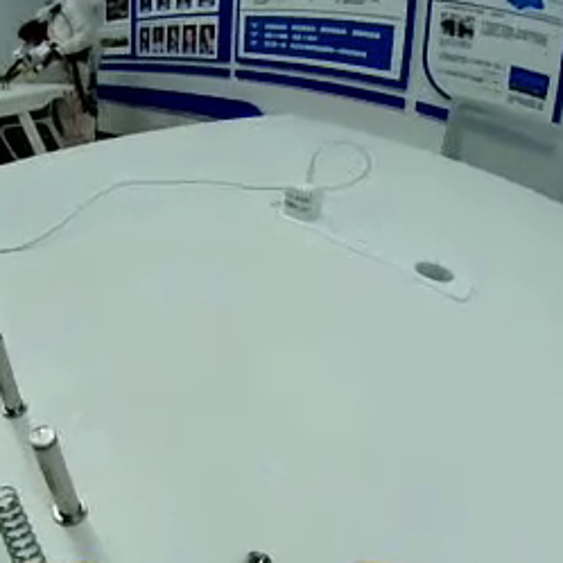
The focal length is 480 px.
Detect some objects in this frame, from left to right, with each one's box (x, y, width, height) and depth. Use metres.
metal pin: [29, 425, 57, 102]; 0.205 m
white power adapter: [283, 183, 40, 39]; 0.501 m

